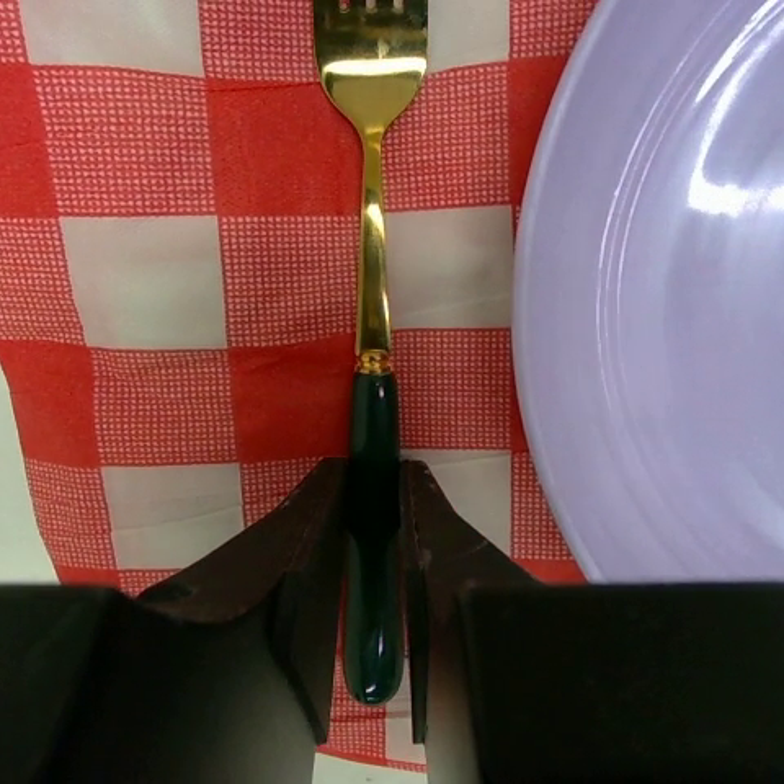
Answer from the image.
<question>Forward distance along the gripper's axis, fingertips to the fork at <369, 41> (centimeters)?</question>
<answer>5.5 centimeters</answer>
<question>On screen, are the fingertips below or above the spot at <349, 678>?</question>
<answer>Above</answer>
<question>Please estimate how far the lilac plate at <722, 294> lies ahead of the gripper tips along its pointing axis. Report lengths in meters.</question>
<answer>0.018 meters</answer>
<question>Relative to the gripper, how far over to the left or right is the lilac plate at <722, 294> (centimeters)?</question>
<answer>7.1 centimeters to the right</answer>
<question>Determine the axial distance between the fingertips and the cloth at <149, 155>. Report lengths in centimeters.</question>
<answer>3.6 centimeters</answer>
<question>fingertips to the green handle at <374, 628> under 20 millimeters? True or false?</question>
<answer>False</answer>
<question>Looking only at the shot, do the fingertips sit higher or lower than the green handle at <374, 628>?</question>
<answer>Higher</answer>
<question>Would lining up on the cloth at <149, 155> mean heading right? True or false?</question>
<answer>False</answer>
